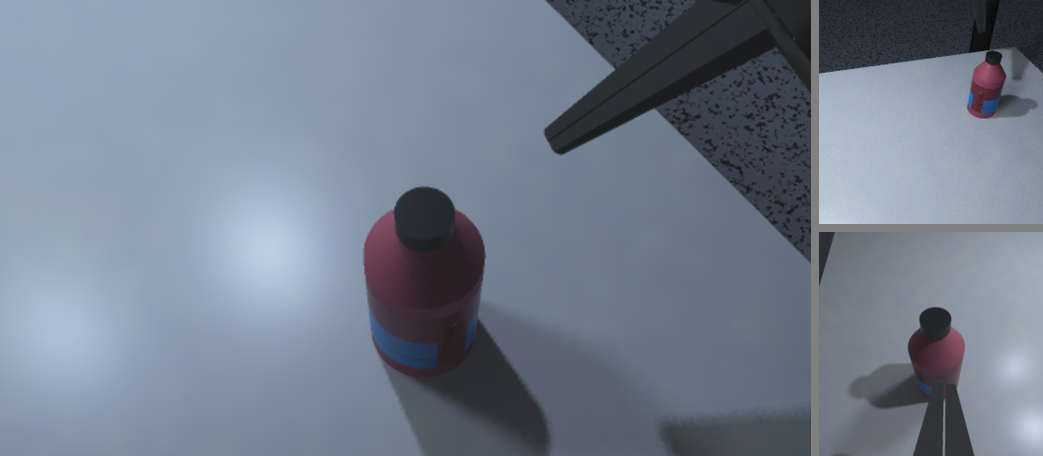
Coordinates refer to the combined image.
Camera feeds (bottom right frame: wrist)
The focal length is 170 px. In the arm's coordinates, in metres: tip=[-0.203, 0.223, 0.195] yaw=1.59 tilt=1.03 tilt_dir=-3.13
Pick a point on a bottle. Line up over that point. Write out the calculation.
Bottle: pixel (936, 350)
Where the gripper would land if lowered vertically: (943, 428)
Gap right in the image ≈ -0.008 m
Gap up in the image ≈ 0.050 m
Image right, in the arm's axes = (cos(yaw), sin(yaw)) = (cos(1.59), sin(1.59)) = (-0.019, 1.000)
Image up, in the arm's axes = (-sin(yaw), cos(yaw)) = (-1.000, -0.019)
Move = gap right × image right + gap up × image up = -0.008 × (-0.019, 1.000) + 0.050 × (-1.000, -0.019) = (-0.050, -0.009) m
Target = tip + move = (-0.203, 0.223) + (-0.050, -0.009) = (-0.253, 0.214) m
Distance to move = √((-0.050)² + (-0.009)²) = 0.051 m
Lined up before moving (within 0.02 m)? 0.051 ≥ 0.02, so no
